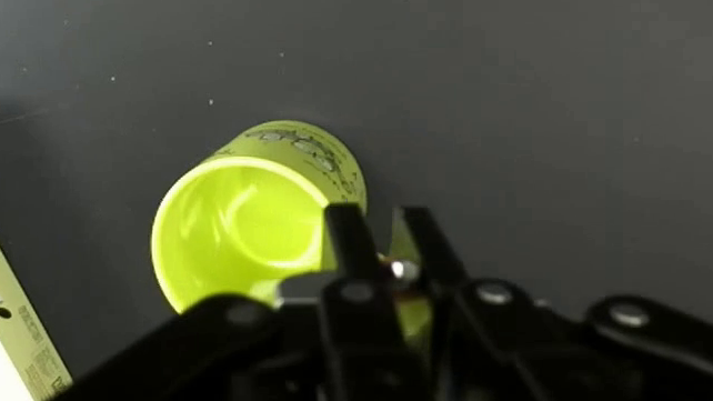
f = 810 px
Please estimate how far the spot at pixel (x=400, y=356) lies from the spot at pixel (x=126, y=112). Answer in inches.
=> Roughly 14 inches in a straight line.
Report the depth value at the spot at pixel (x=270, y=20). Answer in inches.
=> 16 inches or so.
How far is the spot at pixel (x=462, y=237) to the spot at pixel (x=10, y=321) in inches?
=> Roughly 10 inches.
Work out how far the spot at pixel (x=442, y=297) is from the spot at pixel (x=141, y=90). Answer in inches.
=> About 13 inches, straight-line.
